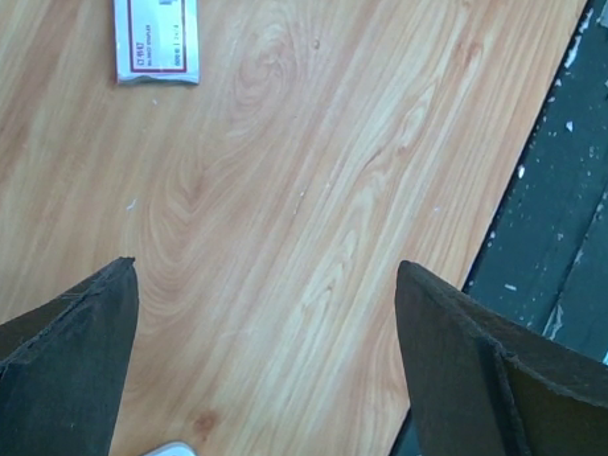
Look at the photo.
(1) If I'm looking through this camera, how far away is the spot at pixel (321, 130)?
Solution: Close to 0.310 metres.
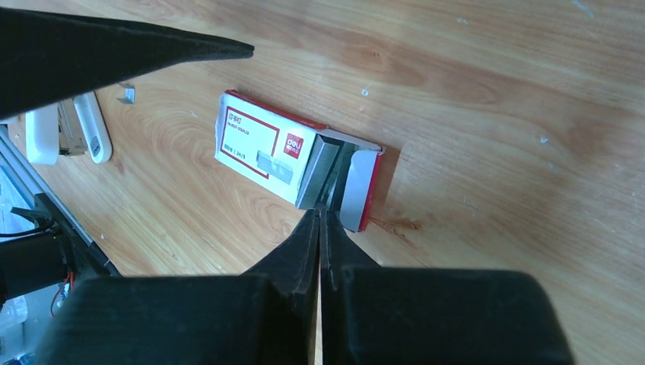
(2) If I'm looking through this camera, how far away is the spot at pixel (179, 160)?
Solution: Close to 0.233 metres.
